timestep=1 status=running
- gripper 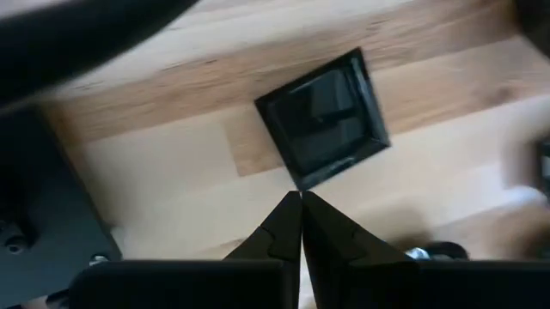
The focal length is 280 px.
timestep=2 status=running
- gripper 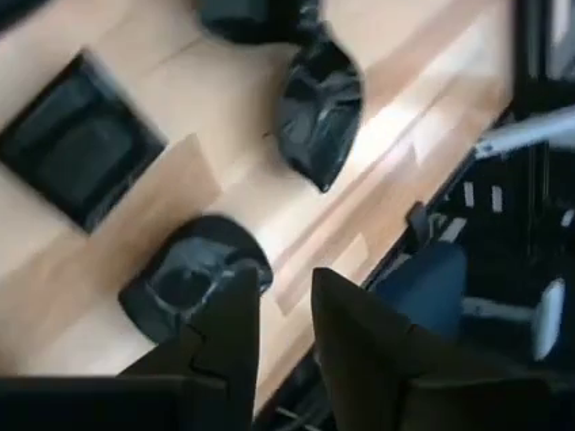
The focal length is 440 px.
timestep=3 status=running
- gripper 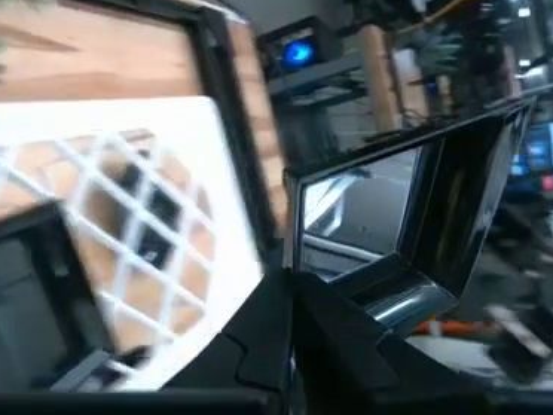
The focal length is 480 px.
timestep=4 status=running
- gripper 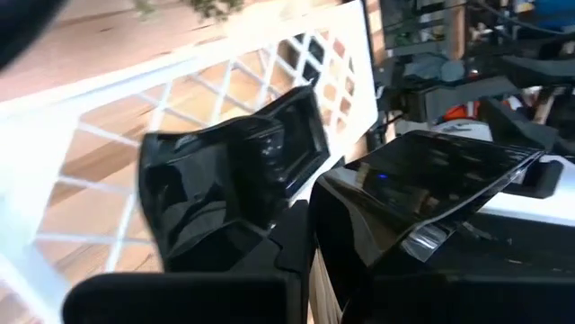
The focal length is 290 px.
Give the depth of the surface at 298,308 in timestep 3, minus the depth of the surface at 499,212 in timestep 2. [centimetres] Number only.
-62.3
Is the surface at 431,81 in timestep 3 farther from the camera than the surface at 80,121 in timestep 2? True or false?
True
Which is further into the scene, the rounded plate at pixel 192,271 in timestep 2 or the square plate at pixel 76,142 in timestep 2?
rounded plate
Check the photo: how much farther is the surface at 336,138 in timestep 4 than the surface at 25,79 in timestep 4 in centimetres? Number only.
9.3
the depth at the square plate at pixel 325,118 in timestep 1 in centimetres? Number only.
16.3
